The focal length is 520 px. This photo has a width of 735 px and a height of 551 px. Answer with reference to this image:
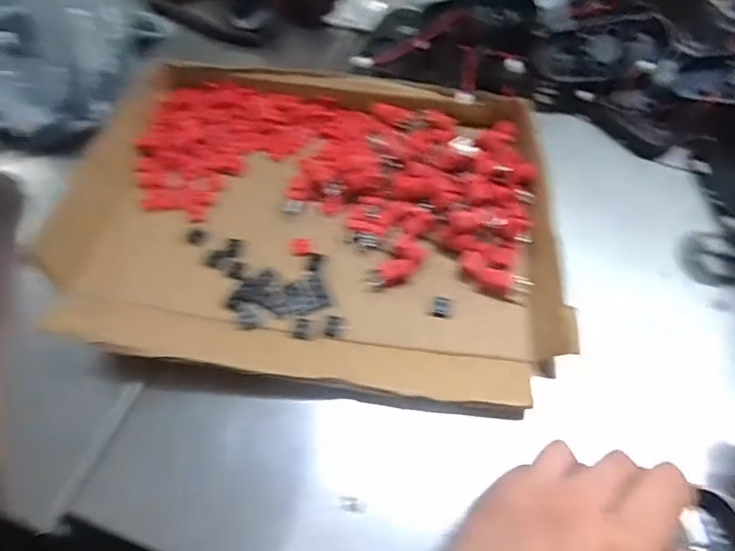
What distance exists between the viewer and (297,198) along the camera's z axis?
391 millimetres

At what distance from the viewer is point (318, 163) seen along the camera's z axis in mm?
420

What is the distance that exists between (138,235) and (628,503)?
350mm

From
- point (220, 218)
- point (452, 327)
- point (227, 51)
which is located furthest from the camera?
point (227, 51)

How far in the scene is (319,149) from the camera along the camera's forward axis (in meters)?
0.426

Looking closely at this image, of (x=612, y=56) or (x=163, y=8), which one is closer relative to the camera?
(x=612, y=56)

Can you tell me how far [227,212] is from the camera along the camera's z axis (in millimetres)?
387

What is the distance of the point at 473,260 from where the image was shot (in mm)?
364

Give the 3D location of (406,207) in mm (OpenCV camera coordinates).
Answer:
(28, -49, 382)

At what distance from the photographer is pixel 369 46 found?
49.2 cm

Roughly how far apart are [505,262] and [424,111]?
15.7 cm

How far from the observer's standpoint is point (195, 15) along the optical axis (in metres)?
0.531

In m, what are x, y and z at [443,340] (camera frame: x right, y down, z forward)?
(0.050, 0.042, 0.343)

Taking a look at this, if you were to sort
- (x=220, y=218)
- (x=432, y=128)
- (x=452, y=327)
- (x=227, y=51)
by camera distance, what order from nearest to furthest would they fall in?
(x=452, y=327), (x=220, y=218), (x=432, y=128), (x=227, y=51)

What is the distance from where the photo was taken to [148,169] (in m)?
0.401

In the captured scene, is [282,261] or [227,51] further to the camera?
[227,51]

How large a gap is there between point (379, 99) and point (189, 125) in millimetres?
158

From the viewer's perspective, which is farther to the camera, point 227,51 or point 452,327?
point 227,51

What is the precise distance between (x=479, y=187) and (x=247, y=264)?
0.573 feet

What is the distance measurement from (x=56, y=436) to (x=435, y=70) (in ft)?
1.324

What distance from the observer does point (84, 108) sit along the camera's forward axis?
1.380 ft

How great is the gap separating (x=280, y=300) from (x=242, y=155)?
14.1 cm

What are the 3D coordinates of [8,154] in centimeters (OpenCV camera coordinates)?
(-28.5, -9.6, 41.7)
